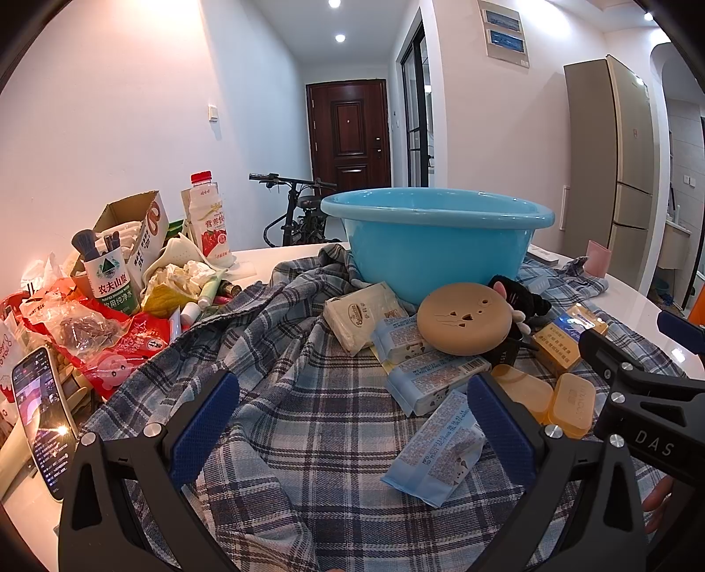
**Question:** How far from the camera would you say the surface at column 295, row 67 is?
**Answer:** 2.50 meters

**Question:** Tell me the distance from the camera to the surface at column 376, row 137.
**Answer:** 3.44 meters

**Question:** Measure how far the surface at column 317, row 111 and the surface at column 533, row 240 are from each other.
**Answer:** 3.37 meters

